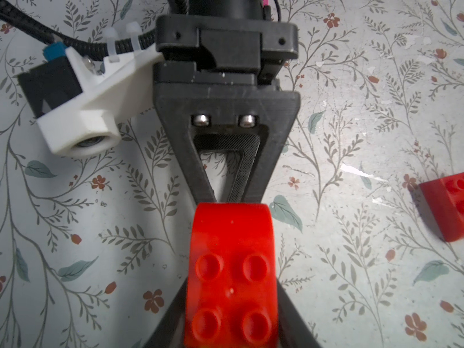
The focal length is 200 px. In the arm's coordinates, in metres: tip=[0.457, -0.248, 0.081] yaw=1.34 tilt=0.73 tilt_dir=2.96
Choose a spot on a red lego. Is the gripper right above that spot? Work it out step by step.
Red lego: pixel (232, 271)
Where the gripper would land: (229, 284)
Error right in the picture ~ 0.002 m
Error up in the picture ~ 0.010 m
Picture right, in the arm's axes = (cos(yaw), sin(yaw)) = (cos(1.34), sin(1.34)) = (0.229, 0.973)
Picture up, in the arm's axes = (-sin(yaw), cos(yaw)) = (-0.973, 0.229)
Move = error right * picture right + error up * picture up = 0.002 * (0.229, 0.973) + 0.010 * (-0.973, 0.229) = (-0.009, 0.004) m
New position = tip + move = (0.457, -0.248) + (-0.009, 0.004) = (0.448, -0.244) m
Distance to move = sqrt((-0.009)**2 + 0.004**2) = 0.010 m
Lined up (within 0.02 m)? 0.010 < 0.02, so yes
